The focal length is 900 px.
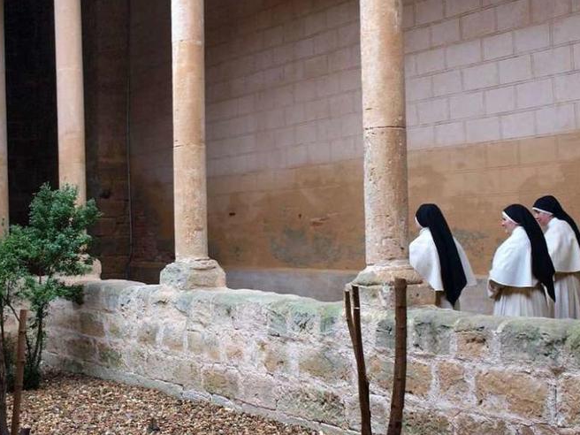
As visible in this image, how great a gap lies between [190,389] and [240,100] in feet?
19.7

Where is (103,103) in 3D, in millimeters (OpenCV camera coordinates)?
(-3006, -1849, 14540)

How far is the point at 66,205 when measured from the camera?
325 inches

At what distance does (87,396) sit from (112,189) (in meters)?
7.28

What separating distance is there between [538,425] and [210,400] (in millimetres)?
3113

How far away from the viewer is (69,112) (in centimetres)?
938

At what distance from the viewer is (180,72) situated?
7.79 metres

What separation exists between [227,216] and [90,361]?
4460 millimetres

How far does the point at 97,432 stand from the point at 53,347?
3.11 metres

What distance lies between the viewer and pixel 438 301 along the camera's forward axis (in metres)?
6.64

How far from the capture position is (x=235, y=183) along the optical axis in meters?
12.5

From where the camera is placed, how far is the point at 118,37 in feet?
48.2

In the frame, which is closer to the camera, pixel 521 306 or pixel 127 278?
pixel 521 306

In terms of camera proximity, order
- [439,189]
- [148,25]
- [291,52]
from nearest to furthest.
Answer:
[439,189]
[291,52]
[148,25]

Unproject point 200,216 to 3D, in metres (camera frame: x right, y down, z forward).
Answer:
(-0.77, -0.01, 7.72)

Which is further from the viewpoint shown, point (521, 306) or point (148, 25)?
point (148, 25)

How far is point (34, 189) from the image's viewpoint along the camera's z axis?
16.1 metres

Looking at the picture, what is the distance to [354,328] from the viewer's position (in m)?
2.81

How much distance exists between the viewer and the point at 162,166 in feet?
46.0

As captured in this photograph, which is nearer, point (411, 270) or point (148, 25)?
point (411, 270)

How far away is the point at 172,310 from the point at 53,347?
2.45 meters

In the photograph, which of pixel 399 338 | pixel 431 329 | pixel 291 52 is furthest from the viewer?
pixel 291 52

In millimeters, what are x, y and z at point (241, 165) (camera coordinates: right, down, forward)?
(-664, -713, 12438)
